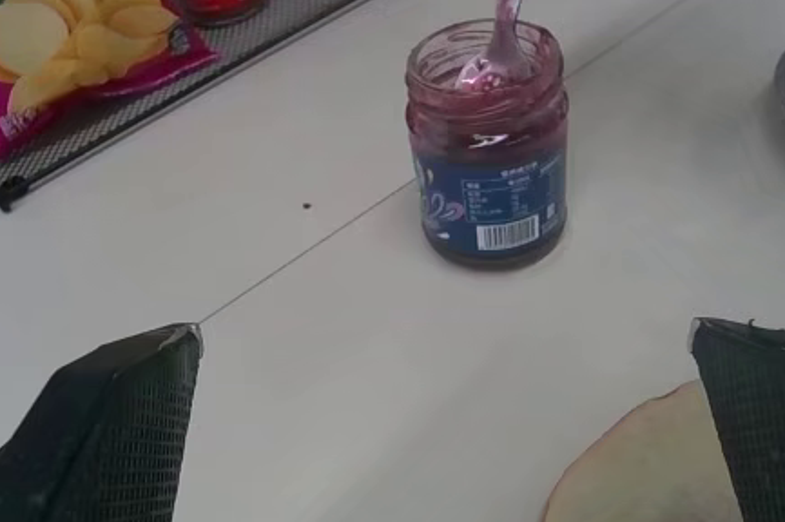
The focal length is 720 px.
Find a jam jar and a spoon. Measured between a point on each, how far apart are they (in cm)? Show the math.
Jam jar: pixel (488, 147), depth ≈ 23.9 cm
Spoon: pixel (492, 69), depth ≈ 24.1 cm
Offset across the image ≈ 2.7 cm
Depth offset = 24.1 - 23.9 = 0.2 cm
Distance = √(offset across the image² + depth offset²) = √(2.7² + 0.2²) = 2.7 cm
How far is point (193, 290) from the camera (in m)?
0.303
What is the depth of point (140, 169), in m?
0.375
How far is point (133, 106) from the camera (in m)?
0.416
